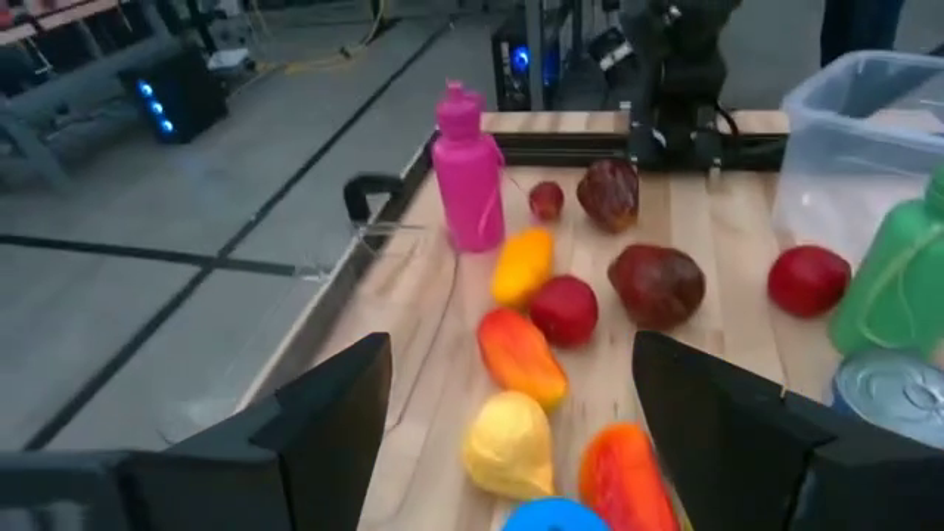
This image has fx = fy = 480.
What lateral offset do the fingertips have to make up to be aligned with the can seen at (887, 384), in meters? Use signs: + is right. 0.305
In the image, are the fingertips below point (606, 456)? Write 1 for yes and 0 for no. 0
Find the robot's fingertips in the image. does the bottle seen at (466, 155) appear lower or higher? higher
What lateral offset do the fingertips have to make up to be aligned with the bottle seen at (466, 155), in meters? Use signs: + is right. -0.021
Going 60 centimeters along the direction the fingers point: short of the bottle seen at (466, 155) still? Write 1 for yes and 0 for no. 0
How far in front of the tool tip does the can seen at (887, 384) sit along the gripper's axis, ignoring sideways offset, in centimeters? 21.6
